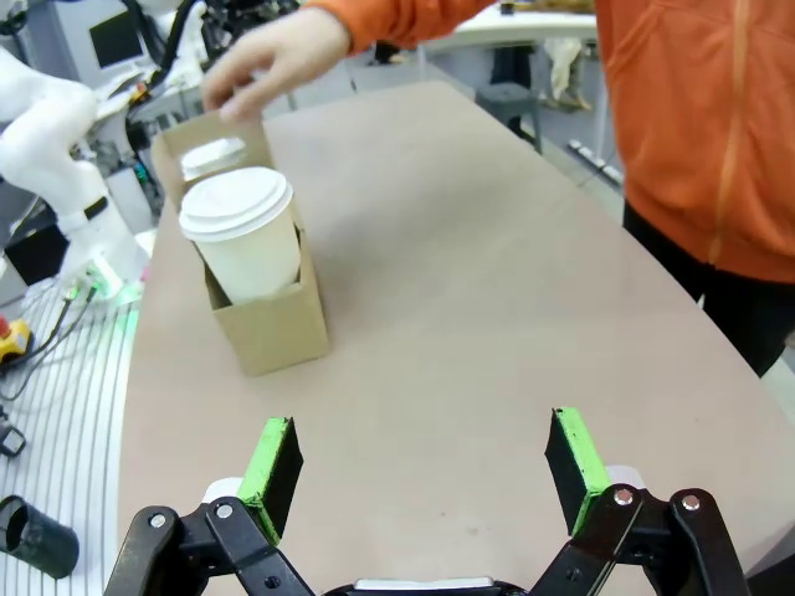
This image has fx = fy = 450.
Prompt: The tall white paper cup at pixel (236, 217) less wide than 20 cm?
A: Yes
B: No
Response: A: Yes

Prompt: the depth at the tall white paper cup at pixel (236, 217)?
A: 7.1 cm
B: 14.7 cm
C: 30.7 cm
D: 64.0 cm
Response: C: 30.7 cm

